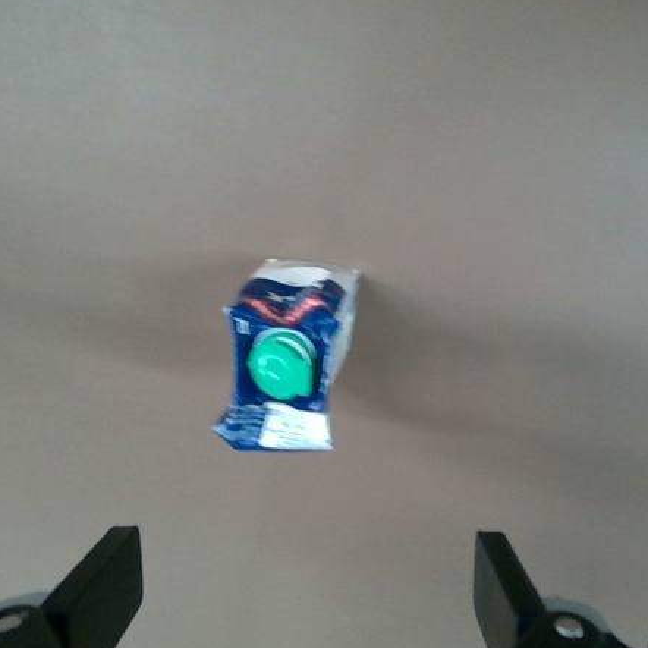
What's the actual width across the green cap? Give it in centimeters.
About 3 cm
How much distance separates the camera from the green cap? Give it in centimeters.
About 28 cm
